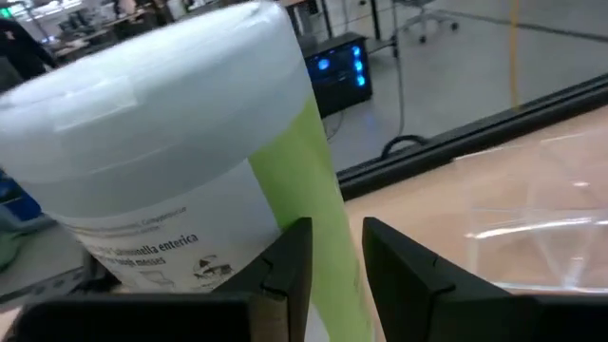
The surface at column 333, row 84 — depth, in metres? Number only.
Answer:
2.283
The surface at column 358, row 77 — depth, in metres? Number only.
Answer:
2.299
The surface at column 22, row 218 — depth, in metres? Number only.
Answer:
2.239
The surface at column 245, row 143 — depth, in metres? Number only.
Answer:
0.089
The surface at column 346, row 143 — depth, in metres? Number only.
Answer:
1.982
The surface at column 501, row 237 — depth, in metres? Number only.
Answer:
0.247
